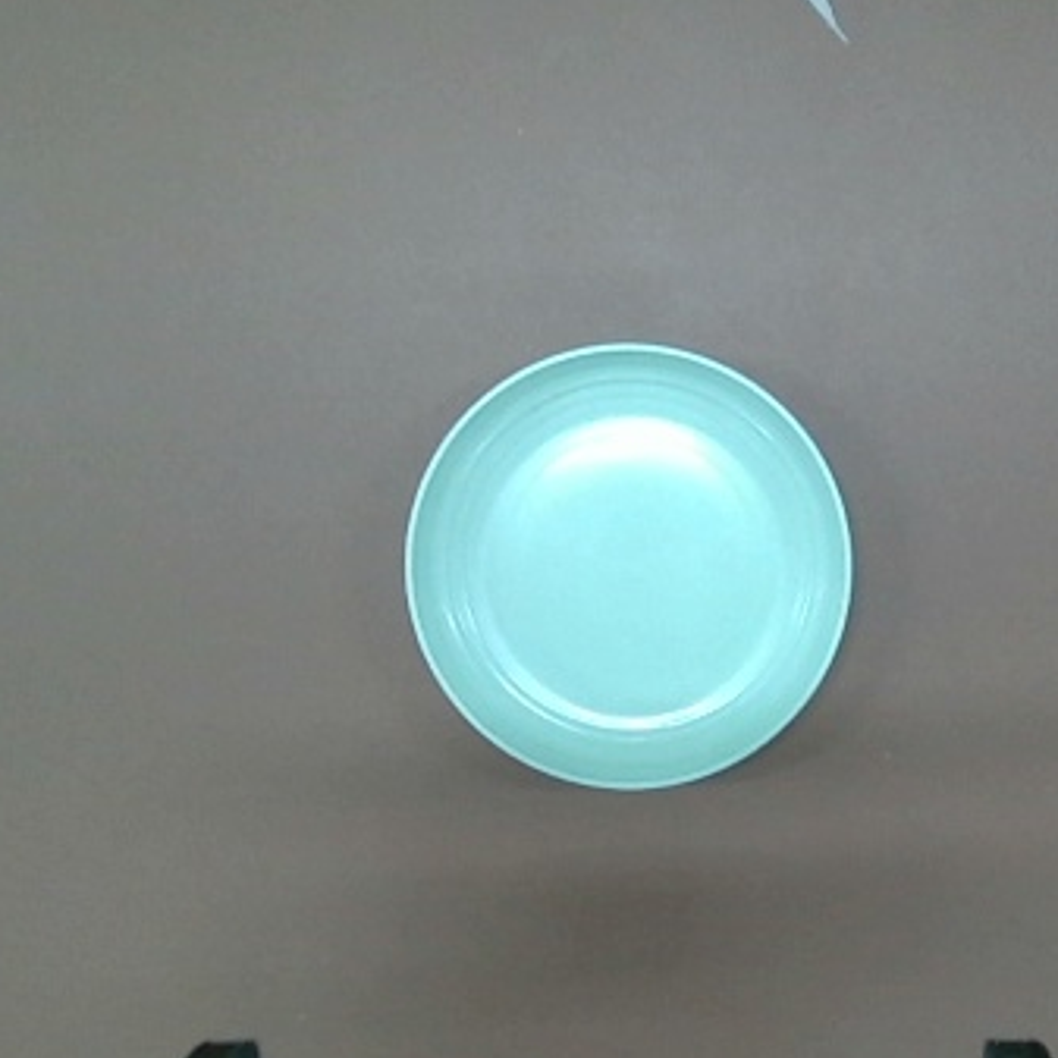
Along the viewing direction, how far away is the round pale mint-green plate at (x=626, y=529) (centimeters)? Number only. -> 55.4
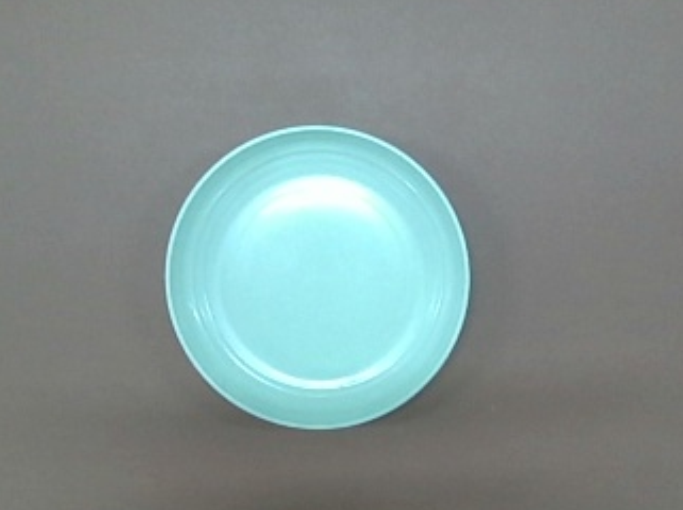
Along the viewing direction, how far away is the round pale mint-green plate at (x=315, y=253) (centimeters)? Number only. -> 55.1
